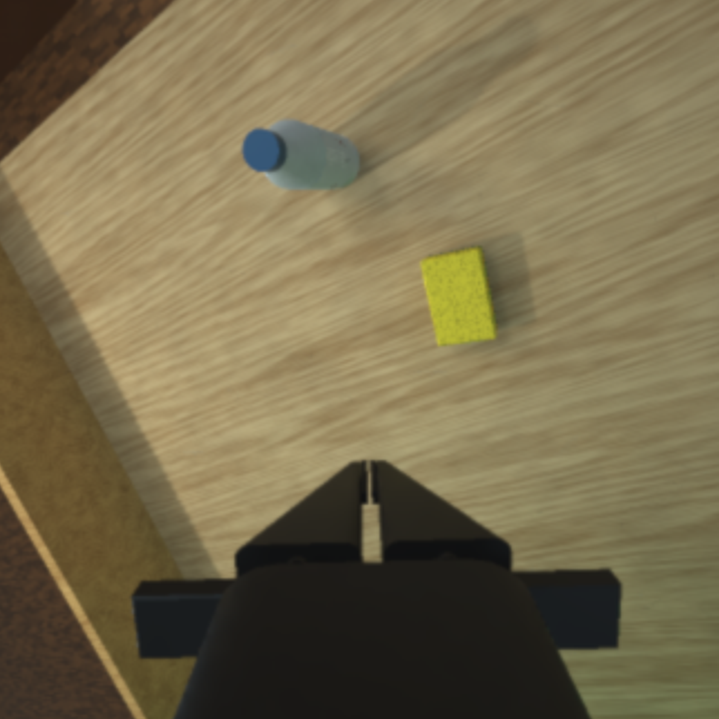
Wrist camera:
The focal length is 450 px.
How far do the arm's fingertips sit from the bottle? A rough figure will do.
Around 25 cm
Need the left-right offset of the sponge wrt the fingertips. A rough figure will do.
9 cm right
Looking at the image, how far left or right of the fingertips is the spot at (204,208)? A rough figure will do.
19 cm left
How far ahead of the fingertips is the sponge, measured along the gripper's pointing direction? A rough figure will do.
Around 26 cm
